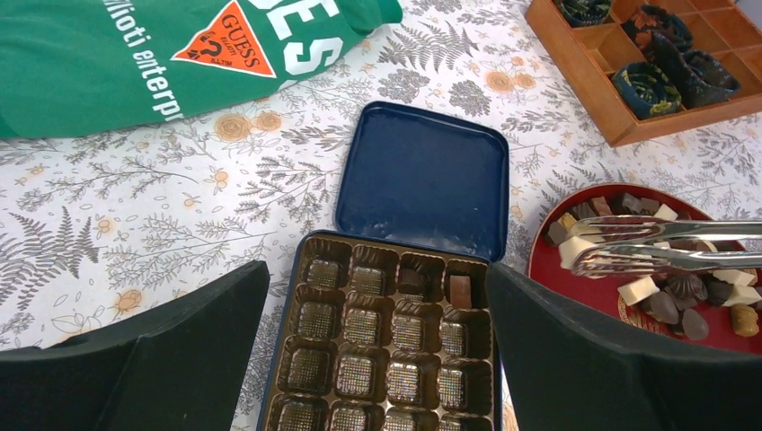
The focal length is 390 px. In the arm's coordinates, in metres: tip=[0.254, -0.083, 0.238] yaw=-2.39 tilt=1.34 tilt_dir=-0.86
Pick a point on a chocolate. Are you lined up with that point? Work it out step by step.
Chocolate: pixel (657, 305)
Where the gripper would land if lowered straight down: (346, 347)
Offset right in the image ≈ 0.322 m
Offset up in the image ≈ 0.048 m
Image right, in the arm's axes = (cos(yaw), sin(yaw)) = (cos(-2.39), sin(-2.39)) = (-0.731, -0.683)
Image up, in the arm's axes = (-sin(yaw), cos(yaw)) = (0.683, -0.731)
Move = offset right × image right + offset up × image up = 0.322 × (-0.731, -0.683) + 0.048 × (0.683, -0.731) = (-0.203, -0.255) m
Goal = tip + move = (0.254, -0.083) + (-0.203, -0.255) = (0.051, -0.338) m
Distance to move = √((-0.203)² + (-0.255)²) = 0.326 m
Lined up (within 0.02 m)? 0.326 ≥ 0.02, so no
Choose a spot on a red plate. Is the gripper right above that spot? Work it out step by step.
Red plate: pixel (589, 291)
Where the gripper would land if lowered straight down: (346, 347)
Offset right in the image ≈ 0.261 m
Offset up in the image ≈ 0.067 m
Image right, in the arm's axes = (cos(yaw), sin(yaw)) = (cos(-2.39), sin(-2.39)) = (-0.731, -0.683)
Image up, in the arm's axes = (-sin(yaw), cos(yaw)) = (0.683, -0.731)
Move = offset right × image right + offset up × image up = 0.261 × (-0.731, -0.683) + 0.067 × (0.683, -0.731) = (-0.145, -0.227) m
Goal = tip + move = (0.254, -0.083) + (-0.145, -0.227) = (0.109, -0.310) m
Distance to move = √((-0.145)² + (-0.227)²) = 0.269 m
Lined up (within 0.02 m)? 0.269 ≥ 0.02, so no
